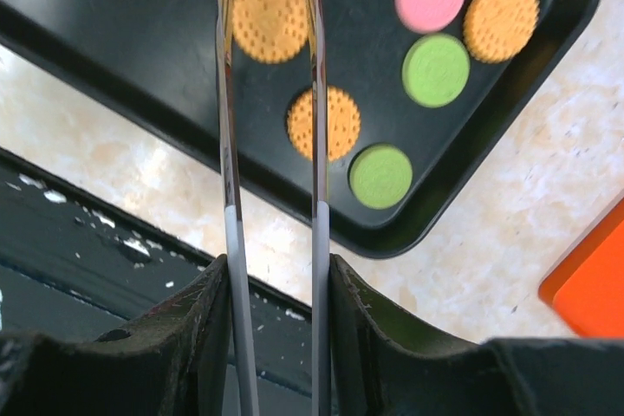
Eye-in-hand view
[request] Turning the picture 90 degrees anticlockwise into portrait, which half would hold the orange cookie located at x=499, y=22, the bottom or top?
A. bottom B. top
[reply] B. top
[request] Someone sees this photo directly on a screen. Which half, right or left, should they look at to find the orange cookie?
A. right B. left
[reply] A. right
